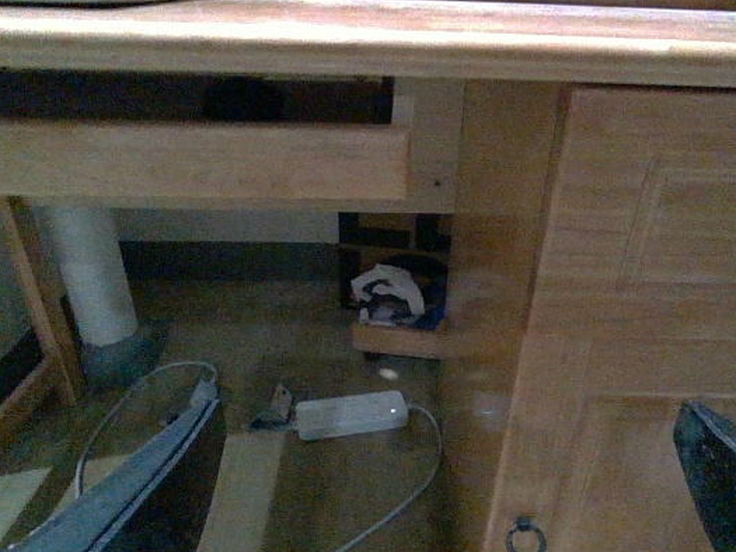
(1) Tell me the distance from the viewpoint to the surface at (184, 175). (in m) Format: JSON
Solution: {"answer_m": 0.349}
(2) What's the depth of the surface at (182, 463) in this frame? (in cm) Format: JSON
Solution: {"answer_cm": 8.3}
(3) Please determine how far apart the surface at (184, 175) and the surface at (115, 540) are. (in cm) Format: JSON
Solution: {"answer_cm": 30.7}
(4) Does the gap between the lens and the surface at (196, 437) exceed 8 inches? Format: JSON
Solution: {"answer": false}
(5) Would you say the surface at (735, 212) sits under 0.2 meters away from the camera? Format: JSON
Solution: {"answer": false}
